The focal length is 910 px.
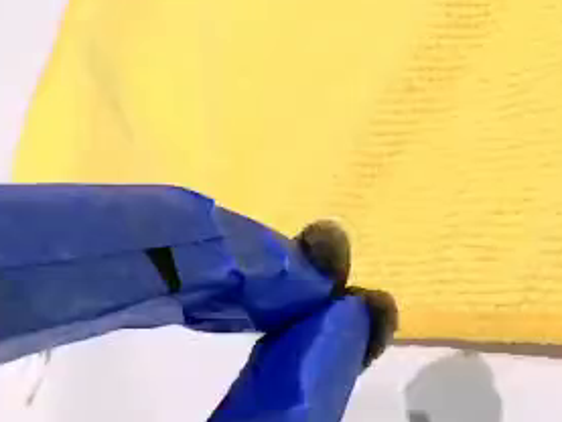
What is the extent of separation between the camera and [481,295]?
15.1 cm

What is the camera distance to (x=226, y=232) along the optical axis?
112 millimetres

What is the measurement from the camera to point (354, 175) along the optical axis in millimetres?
188

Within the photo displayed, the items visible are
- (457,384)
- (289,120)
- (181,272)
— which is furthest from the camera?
(289,120)

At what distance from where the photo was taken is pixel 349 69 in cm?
20.0

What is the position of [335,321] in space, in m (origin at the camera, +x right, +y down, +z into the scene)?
(0.007, 0.015, 0.122)

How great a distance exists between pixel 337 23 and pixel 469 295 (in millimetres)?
85

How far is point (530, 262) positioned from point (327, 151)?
0.214 feet

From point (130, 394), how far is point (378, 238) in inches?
3.50

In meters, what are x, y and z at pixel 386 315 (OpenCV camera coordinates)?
(0.015, 0.015, 0.134)

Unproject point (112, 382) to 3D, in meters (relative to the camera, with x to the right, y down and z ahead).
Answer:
(-0.042, 0.044, 0.243)

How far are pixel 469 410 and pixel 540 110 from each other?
0.053m

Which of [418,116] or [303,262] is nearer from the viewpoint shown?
[303,262]

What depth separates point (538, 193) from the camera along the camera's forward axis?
0.147 metres

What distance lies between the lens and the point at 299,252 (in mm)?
123

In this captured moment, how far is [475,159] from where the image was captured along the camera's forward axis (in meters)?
0.161

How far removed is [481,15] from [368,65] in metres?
0.032

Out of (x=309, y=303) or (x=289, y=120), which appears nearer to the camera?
(x=309, y=303)

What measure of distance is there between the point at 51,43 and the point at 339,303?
11.82 inches

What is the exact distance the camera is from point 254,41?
0.243 meters

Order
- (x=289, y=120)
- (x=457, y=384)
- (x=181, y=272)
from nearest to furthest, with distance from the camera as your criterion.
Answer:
(x=181, y=272) → (x=457, y=384) → (x=289, y=120)

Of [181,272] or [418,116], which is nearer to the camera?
[181,272]

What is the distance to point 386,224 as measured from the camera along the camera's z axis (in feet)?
0.578
